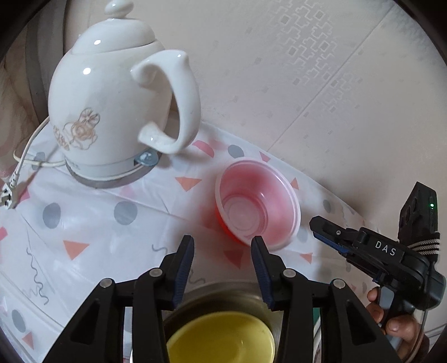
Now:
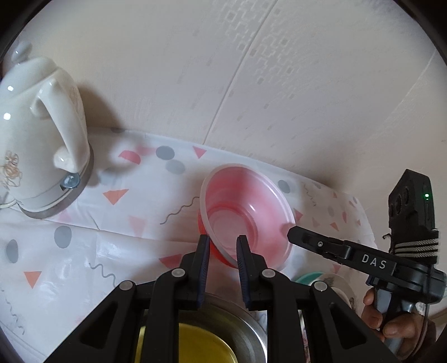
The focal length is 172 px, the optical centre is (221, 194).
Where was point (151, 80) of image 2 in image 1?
[239, 81]
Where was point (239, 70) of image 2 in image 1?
[318, 95]
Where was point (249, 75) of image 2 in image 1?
[324, 102]
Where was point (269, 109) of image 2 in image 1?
[332, 135]
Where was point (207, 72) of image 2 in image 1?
[291, 90]
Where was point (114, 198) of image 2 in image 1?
[187, 185]
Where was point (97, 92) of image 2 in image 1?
hidden
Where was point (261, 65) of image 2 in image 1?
[336, 96]
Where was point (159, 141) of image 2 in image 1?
[231, 139]
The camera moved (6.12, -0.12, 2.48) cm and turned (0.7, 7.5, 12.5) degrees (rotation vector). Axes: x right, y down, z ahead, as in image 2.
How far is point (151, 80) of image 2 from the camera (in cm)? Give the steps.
In image 1: (239, 81)
Lens distortion: too large to triangulate
Depth ≈ 18.9 cm
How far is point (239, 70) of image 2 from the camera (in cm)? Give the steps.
In image 1: (318, 95)
Lens distortion: too large to triangulate
Depth ≈ 19.4 cm
